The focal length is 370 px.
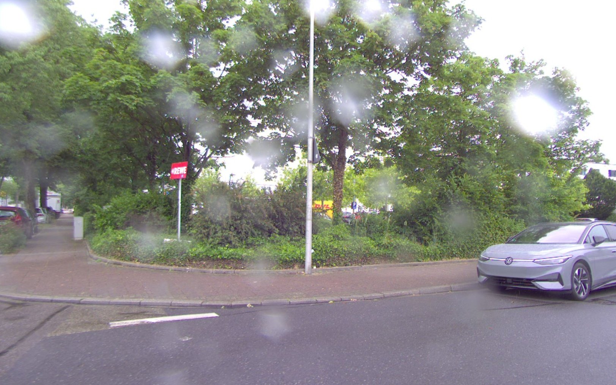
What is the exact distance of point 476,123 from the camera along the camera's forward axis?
13.9 meters

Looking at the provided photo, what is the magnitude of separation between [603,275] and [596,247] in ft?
2.60

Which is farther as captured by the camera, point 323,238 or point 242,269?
point 323,238

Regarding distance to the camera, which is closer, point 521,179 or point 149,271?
point 149,271

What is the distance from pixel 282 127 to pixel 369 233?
6.26m

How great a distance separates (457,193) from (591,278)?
5087 mm

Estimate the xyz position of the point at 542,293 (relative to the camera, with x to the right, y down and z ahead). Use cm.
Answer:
(462, 192, 747)

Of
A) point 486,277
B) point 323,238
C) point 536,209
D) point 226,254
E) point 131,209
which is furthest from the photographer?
point 536,209

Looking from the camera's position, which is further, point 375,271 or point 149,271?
point 375,271

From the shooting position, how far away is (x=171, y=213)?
14.2 metres

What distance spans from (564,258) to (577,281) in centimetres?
71

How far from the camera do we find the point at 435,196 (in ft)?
47.3

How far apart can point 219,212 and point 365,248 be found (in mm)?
4144

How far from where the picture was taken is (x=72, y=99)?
10032mm

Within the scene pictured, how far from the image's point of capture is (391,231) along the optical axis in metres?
12.6

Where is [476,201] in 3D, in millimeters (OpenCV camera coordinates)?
(5752, 319, 13018)

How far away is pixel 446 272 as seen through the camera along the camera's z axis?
951cm

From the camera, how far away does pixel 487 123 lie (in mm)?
14222

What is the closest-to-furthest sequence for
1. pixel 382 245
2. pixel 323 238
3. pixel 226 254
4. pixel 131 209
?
pixel 226 254
pixel 323 238
pixel 382 245
pixel 131 209

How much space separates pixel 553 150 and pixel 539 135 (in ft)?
14.1

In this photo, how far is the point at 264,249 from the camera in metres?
9.00

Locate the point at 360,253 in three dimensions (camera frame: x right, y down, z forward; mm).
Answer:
(1434, 1592, 10236)

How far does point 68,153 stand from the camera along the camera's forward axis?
35147mm
